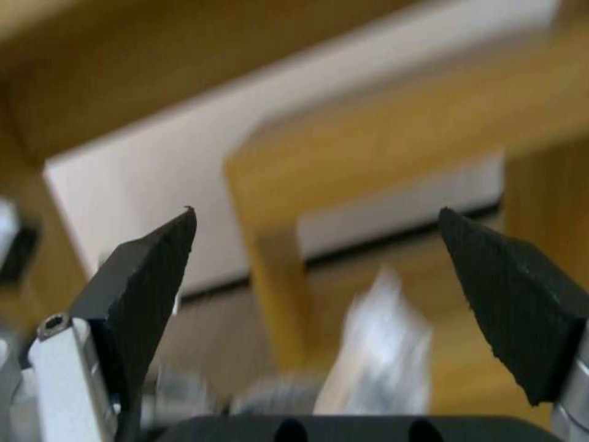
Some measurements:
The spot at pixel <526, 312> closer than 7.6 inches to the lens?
Yep.
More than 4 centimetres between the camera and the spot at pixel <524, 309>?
Yep.
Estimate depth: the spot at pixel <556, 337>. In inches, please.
Roughly 2.8 inches.
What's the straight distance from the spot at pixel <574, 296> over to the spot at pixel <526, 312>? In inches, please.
Roughly 0.4 inches.
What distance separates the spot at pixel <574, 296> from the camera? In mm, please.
Roughly 74 millimetres.
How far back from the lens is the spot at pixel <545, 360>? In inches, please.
Roughly 2.9 inches.
